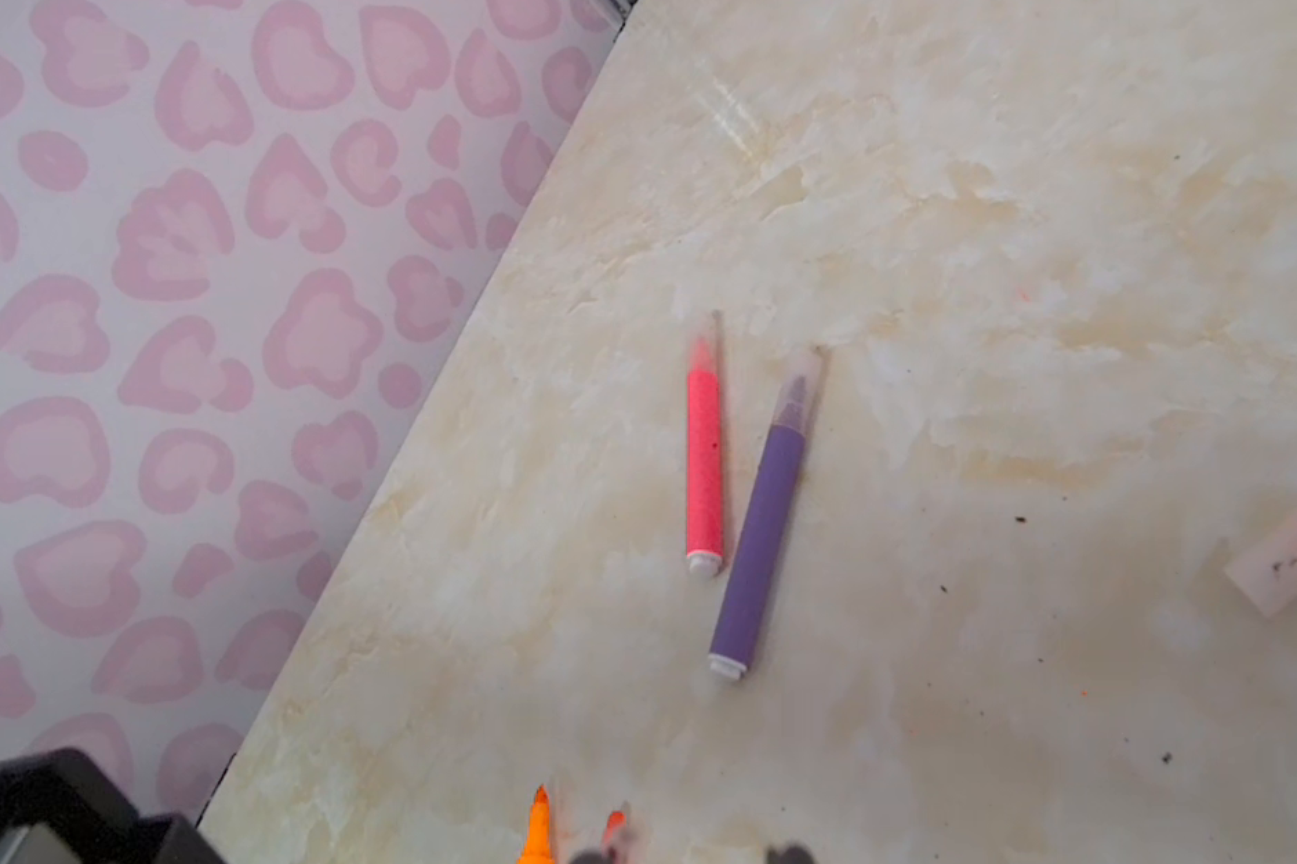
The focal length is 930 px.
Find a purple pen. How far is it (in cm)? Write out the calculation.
Position in the image: (777, 474)
Edge pixels: (726, 677), (809, 350)
Size in the image = √((809 − 726)² + (677 − 350)²) = 337 px
Real size ≈ 13.6 cm
Distance = focal length × real size / size in the image = 930 × 13.6 / 337 = 37.5 cm
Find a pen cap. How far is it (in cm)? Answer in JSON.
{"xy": [805, 377], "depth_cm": 40.2}
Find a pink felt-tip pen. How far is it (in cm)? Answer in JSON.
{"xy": [704, 543], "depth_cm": 38.6}
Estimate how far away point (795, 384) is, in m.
0.40
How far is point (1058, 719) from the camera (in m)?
0.27
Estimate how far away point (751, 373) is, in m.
0.44
